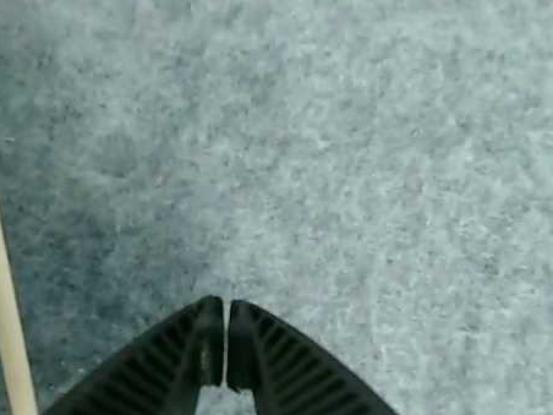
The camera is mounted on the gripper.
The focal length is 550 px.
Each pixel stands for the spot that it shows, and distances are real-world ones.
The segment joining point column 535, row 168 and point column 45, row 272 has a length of 14.0 cm.
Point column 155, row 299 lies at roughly 14.3 cm from the camera.
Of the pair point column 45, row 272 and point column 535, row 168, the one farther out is point column 535, row 168.
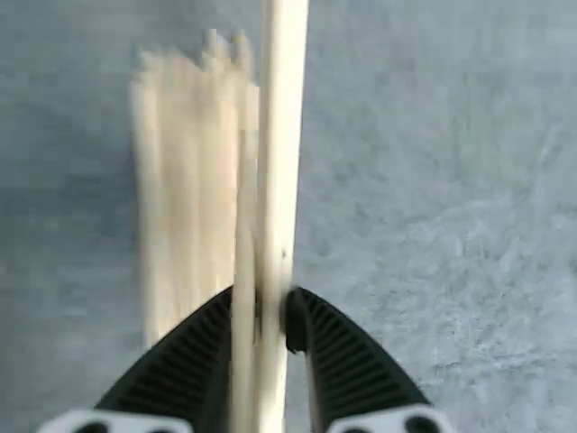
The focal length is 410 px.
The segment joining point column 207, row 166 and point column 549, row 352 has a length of 19.3 cm.
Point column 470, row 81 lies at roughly 20.1 cm from the camera.
